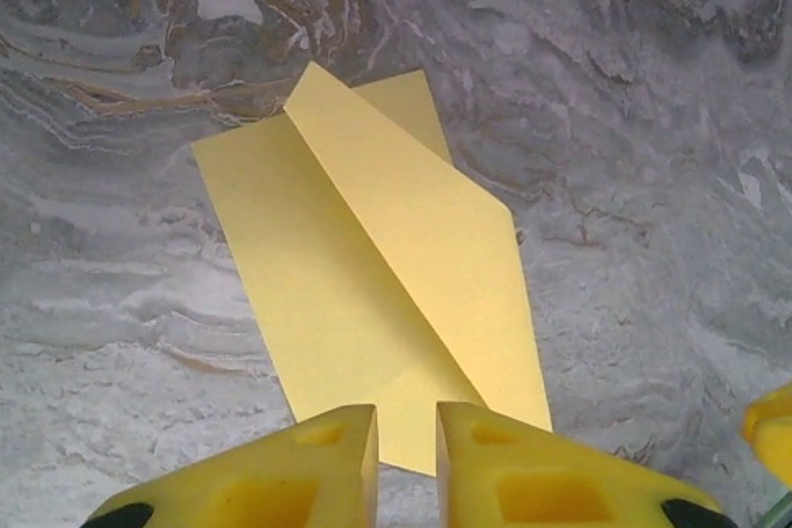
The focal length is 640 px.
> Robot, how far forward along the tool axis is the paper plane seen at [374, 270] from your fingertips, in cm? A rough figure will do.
12 cm
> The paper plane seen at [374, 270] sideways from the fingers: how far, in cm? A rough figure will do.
left: 1 cm
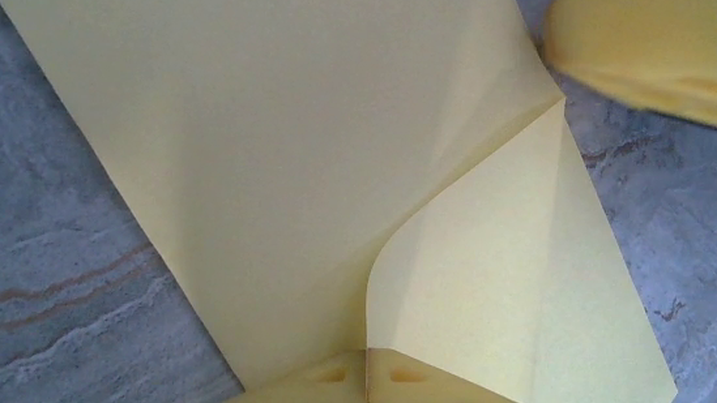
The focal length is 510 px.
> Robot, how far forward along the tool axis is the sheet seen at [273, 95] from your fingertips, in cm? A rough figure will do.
2 cm
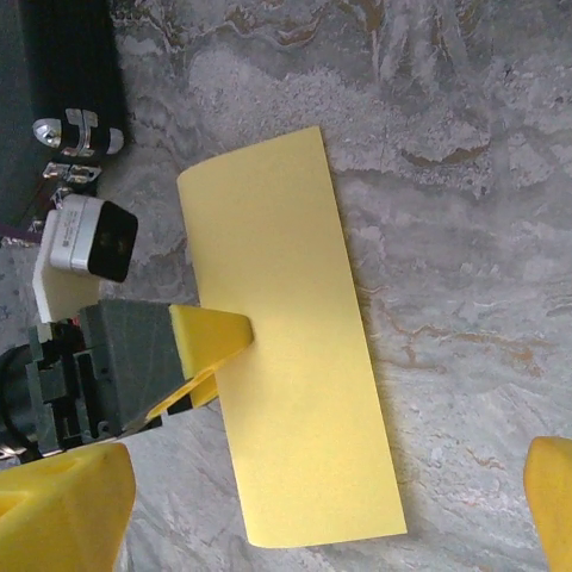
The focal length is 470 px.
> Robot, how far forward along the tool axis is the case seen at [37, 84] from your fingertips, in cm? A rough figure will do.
30 cm
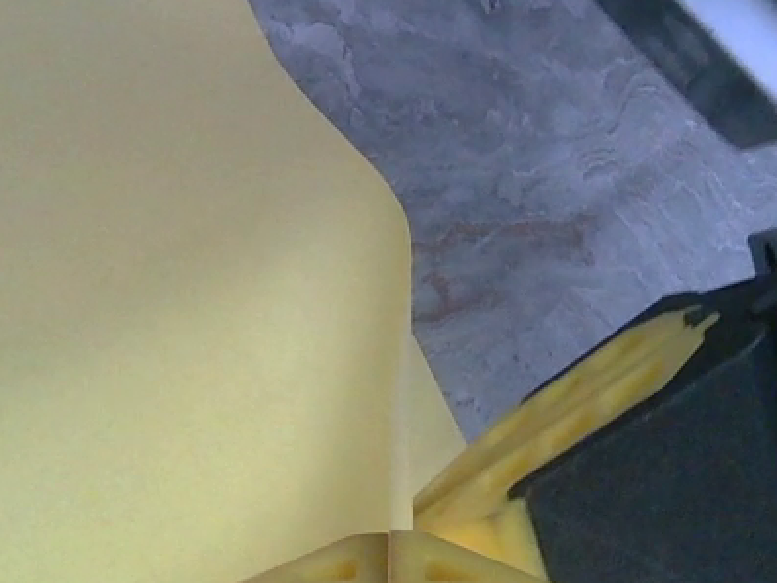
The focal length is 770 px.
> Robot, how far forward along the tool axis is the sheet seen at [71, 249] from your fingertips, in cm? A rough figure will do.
4 cm
